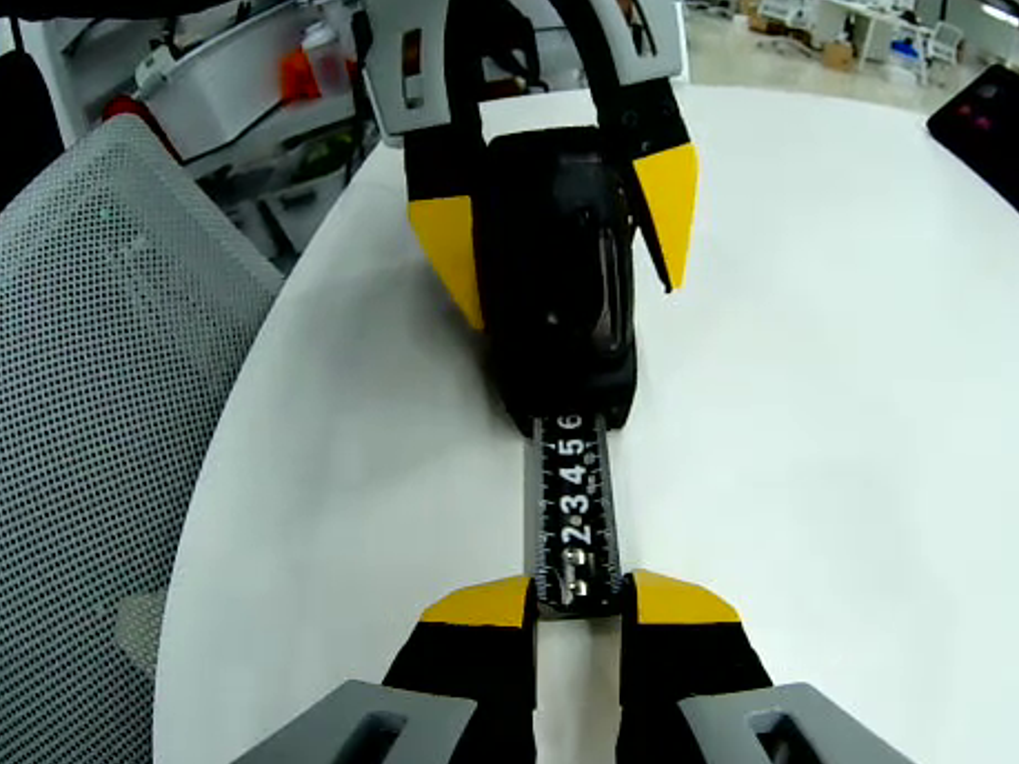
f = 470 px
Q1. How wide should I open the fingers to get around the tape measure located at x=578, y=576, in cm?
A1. 2.2 centimetres

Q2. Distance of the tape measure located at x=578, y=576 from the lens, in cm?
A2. 11.6 centimetres

